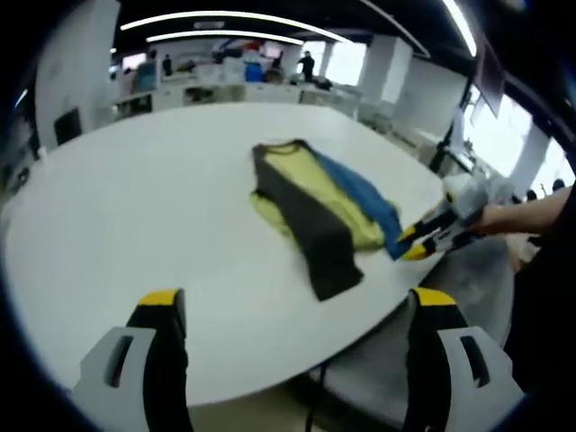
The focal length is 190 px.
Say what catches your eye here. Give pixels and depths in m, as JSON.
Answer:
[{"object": "garment", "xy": [320, 211], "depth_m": 0.336}, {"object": "white table", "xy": [135, 208], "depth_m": 0.280}, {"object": "office", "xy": [225, 76], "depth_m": 1.848}]

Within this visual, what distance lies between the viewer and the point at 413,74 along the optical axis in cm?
326.6

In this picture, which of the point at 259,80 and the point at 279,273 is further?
the point at 259,80

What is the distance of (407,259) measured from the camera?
0.933 feet

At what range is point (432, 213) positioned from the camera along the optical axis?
0.945 ft

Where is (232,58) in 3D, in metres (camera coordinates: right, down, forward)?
(-0.781, -1.902, 1.726)

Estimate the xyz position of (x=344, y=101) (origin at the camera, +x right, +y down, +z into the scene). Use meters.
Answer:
(0.677, -1.528, 2.278)

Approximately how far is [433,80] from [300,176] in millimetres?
5233

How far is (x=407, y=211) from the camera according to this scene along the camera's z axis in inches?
17.69

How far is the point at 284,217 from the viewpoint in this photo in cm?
32.6

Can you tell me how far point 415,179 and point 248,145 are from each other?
613mm

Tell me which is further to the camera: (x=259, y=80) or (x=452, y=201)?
(x=259, y=80)

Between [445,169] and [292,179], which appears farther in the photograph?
[445,169]

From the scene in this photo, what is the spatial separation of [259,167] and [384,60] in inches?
182.19

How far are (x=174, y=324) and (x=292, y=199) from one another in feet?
1.029

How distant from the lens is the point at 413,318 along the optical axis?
0.252 feet

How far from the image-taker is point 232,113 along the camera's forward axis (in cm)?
77.1

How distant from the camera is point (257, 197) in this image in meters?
0.363
